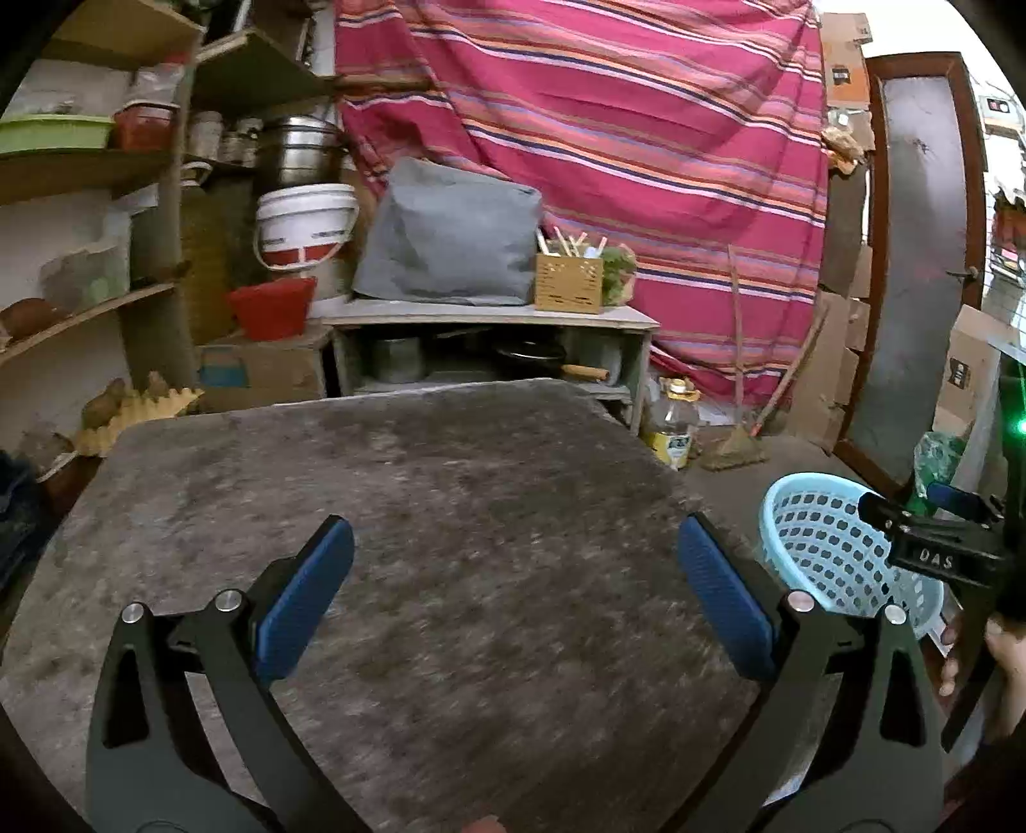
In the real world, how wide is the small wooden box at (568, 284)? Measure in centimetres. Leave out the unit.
14.9
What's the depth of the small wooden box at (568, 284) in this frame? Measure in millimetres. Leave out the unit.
851
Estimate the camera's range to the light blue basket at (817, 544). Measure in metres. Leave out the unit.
0.372
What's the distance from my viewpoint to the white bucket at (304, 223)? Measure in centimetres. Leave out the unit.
83.8
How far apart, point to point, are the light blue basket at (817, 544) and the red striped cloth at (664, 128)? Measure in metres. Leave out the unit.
1.237
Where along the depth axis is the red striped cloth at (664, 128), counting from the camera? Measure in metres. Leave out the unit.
0.974
